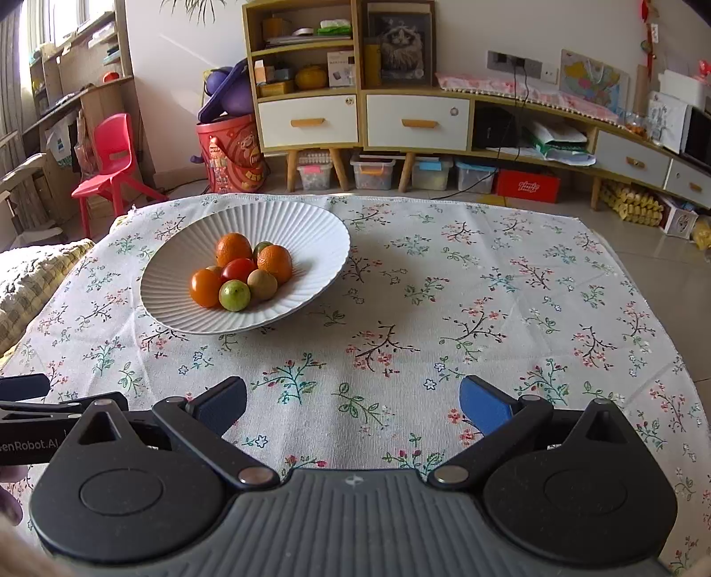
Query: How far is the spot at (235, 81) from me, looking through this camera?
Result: 0.972 m
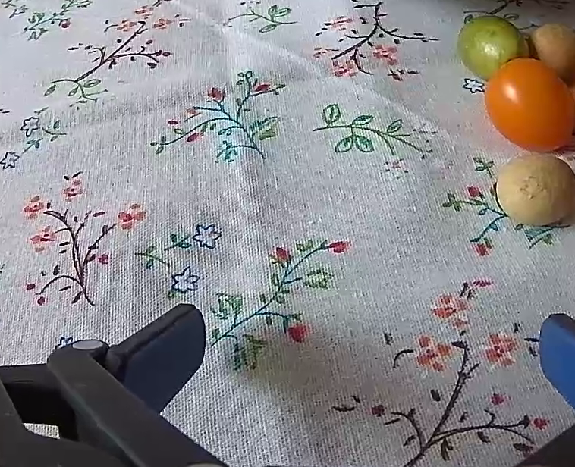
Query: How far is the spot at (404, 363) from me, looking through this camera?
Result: 0.155 m
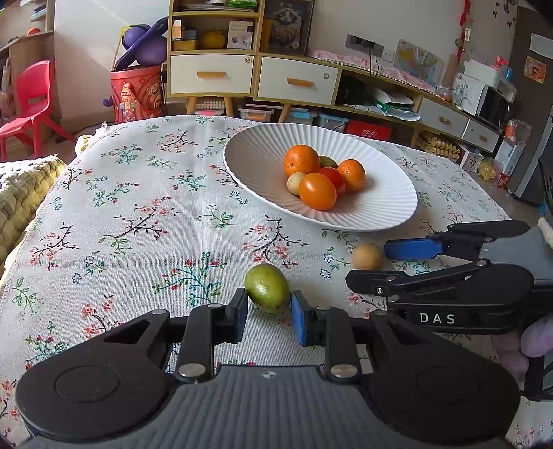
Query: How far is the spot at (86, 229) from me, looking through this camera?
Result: 0.190 m
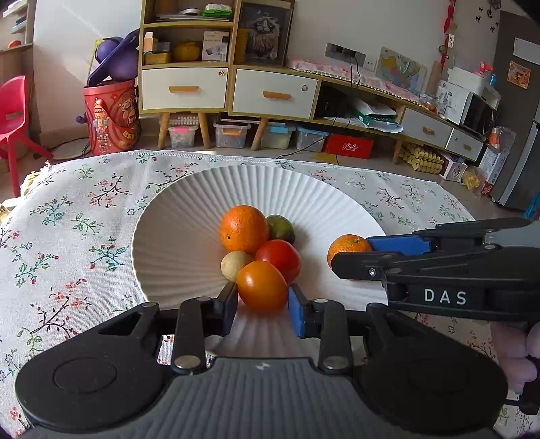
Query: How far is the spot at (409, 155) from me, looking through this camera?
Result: 1.369 m
